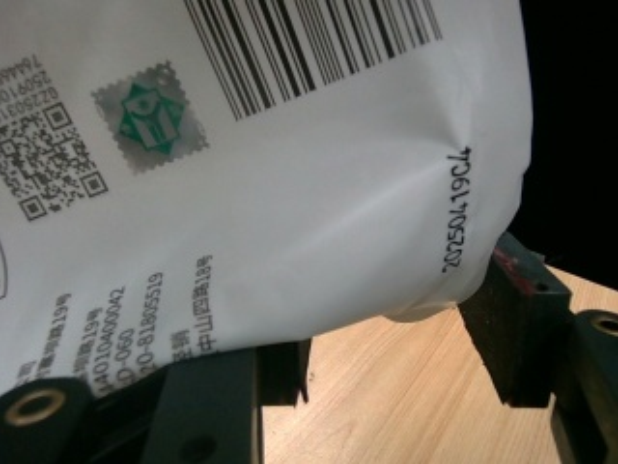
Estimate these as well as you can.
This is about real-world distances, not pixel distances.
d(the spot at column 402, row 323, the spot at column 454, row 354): 40 millimetres.
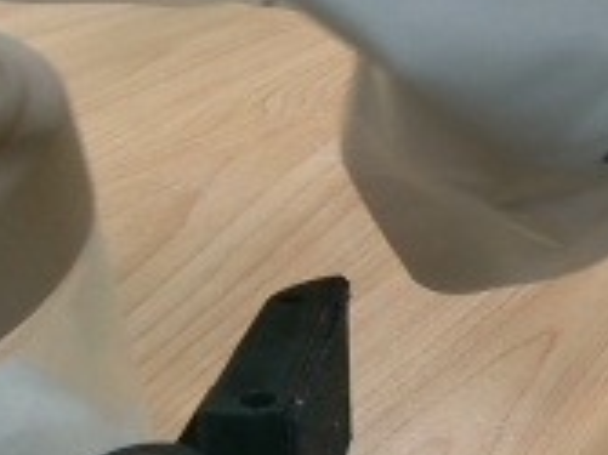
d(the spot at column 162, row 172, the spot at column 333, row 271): 81 millimetres.
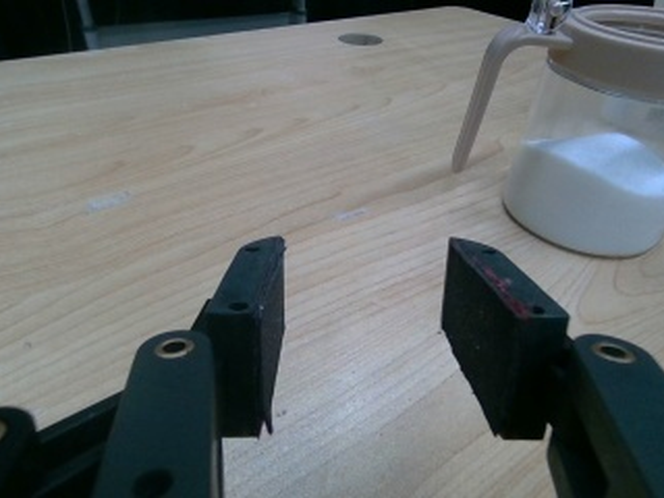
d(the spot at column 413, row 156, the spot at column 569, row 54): 114 millimetres.
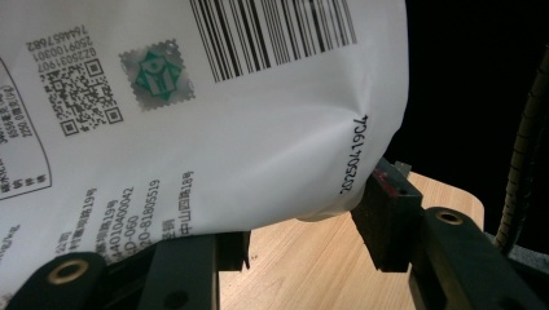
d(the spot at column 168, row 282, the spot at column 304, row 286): 184 millimetres.
